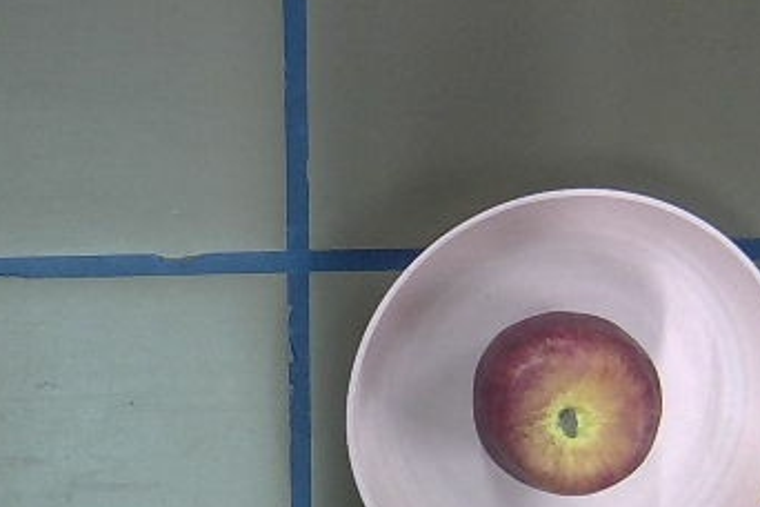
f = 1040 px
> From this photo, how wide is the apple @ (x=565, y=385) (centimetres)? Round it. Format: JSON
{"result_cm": 7}
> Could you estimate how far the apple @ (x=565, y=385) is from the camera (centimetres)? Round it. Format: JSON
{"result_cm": 41}
